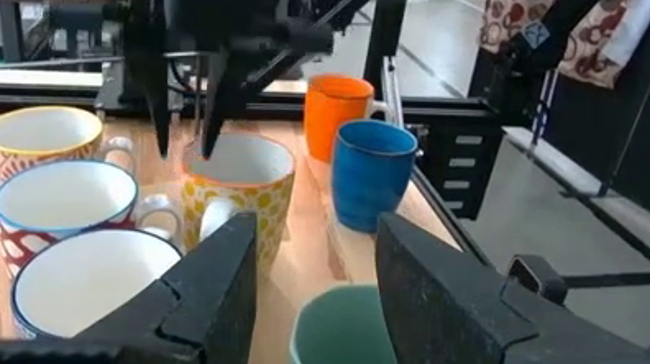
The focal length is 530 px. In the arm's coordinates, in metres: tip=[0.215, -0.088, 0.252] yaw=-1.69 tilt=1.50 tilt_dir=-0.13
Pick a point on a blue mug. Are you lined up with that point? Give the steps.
Blue mug: pixel (368, 181)
Spot straight below the gripper: below the picture
Gap right in the picture ≈ 0.103 m
Gap up in the picture ≈ 0.394 m
Picture right, in the arm's axes = (cos(yaw), sin(yaw)) = (cos(-1.69), sin(-1.69)) = (-0.119, -0.993)
Picture up, in the arm's axes = (-sin(yaw), cos(yaw)) = (0.993, -0.119)
Move = gap right × picture right + gap up × picture up = 0.103 × (-0.119, -0.993) + 0.394 × (0.993, -0.119) = (0.379, -0.149) m
New position = tip + move = (0.215, -0.088) + (0.379, -0.149) = (0.594, -0.237) m
Distance to move = √(0.379² + (-0.149)²) = 0.407 m
Lined up (within 0.02 m)? 0.407 ≥ 0.02, so no
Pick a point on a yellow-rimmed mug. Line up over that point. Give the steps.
Yellow-rimmed mug: pixel (245, 159)
Spot straight below the gripper: below the picture
Gap right in the picture ≈ -0.024 m
Gap up in the picture ≈ 0.337 m
Picture right, in the arm's axes = (cos(yaw), sin(yaw)) = (cos(-1.69), sin(-1.69)) = (-0.119, -0.993)
Picture up, in the arm's axes = (-sin(yaw), cos(yaw)) = (0.993, -0.119)
Move = gap right × picture right + gap up × picture up = -0.024 × (-0.119, -0.993) + 0.337 × (0.993, -0.119) = (0.337, -0.016) m
New position = tip + move = (0.215, -0.088) + (0.337, -0.016) = (0.552, -0.104) m
Distance to move = √(0.337² + (-0.016)²) = 0.337 m
Lined up to begin with (within 0.02 m)? 0.337 ≥ 0.02, so no
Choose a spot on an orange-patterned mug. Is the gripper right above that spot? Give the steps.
Orange-patterned mug: pixel (36, 135)
Spot straight below the gripper: below the picture
Gap right in the picture ≈ -0.183 m
Gap up in the picture ≈ 0.279 m
Picture right, in the arm's axes = (cos(yaw), sin(yaw)) = (cos(-1.69), sin(-1.69)) = (-0.119, -0.993)
Picture up, in the arm's axes = (-sin(yaw), cos(yaw)) = (0.993, -0.119)
Move = gap right × picture right + gap up × picture up = -0.183 × (-0.119, -0.993) + 0.279 × (0.993, -0.119) = (0.299, 0.149) m
New position = tip + move = (0.215, -0.088) + (0.299, 0.149) = (0.514, 0.061) m
Distance to move = √(0.299² + 0.149²) = 0.334 m
Lined up (within 0.02 m)? 0.334 ≥ 0.02, so no
